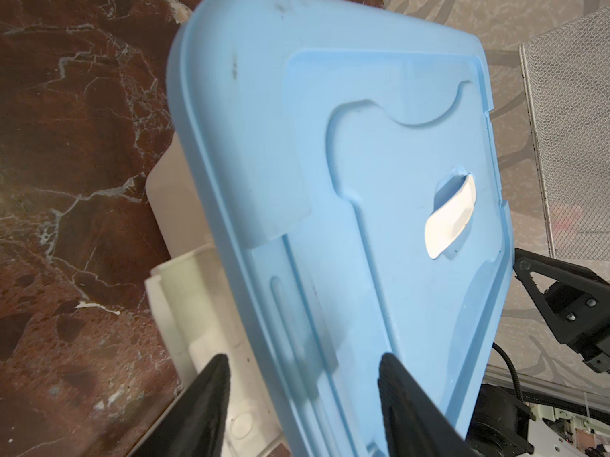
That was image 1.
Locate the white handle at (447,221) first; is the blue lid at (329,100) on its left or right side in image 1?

left

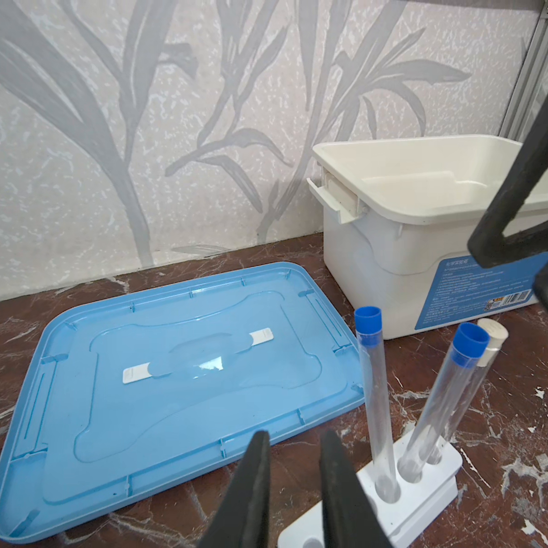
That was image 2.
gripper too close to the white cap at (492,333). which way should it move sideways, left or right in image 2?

left

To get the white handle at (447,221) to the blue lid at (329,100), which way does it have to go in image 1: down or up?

up

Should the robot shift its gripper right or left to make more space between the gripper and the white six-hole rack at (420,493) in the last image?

left

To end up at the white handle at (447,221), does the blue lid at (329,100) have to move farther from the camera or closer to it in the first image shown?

farther

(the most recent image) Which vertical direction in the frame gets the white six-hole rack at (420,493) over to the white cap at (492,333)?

up

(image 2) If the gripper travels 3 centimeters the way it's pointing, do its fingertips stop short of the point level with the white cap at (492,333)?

yes

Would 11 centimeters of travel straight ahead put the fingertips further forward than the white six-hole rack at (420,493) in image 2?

yes

